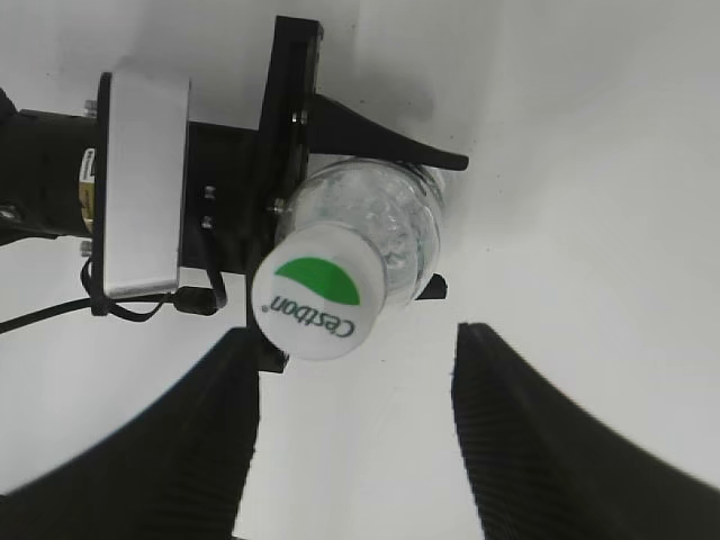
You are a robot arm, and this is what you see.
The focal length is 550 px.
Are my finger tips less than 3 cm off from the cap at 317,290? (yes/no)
yes
